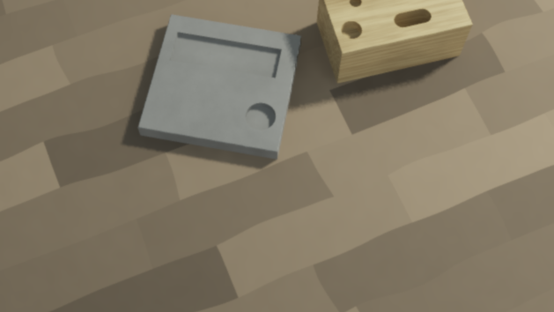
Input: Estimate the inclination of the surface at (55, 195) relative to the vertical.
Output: 90°
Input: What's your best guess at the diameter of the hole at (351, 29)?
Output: 0.7in
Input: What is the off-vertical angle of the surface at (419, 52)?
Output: 0°
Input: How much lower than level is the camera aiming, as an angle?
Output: 66°
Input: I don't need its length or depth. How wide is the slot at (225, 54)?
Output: 1.2in
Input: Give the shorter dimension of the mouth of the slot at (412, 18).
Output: 0.6in
